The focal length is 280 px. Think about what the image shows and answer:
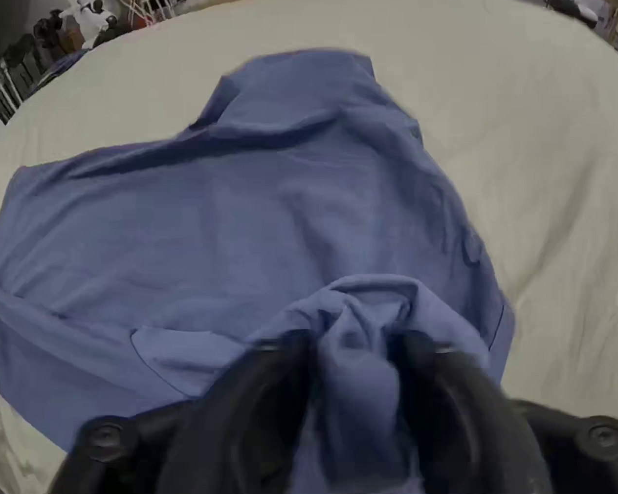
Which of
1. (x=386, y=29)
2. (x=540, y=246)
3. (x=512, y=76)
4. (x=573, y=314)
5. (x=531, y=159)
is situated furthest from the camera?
(x=386, y=29)

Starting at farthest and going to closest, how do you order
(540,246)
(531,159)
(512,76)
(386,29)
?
1. (386,29)
2. (512,76)
3. (531,159)
4. (540,246)

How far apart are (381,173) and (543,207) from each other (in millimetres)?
133

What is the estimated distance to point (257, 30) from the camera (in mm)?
382

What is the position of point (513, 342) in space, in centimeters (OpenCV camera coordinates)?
(11.7, 6.2, 12.9)

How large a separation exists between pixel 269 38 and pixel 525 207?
1.387 feet

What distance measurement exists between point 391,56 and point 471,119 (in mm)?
146

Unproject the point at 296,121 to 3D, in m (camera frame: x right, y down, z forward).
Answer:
(-0.012, -0.093, 0.195)

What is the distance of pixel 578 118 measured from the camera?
190mm

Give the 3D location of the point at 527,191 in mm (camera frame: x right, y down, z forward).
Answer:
(169, -39, 167)

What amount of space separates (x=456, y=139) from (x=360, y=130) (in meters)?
0.091

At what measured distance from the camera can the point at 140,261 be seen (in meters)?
0.196

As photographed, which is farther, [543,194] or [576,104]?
[576,104]

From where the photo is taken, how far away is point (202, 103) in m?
0.284

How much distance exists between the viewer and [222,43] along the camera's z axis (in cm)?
37.5

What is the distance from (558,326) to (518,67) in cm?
34.1

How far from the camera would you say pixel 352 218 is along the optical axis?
0.172 meters

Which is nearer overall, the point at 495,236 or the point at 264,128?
the point at 495,236

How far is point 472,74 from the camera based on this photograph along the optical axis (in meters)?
0.242

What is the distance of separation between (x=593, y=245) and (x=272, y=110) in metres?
0.276

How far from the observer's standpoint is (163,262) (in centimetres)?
19.2

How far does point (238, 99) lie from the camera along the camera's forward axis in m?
0.198
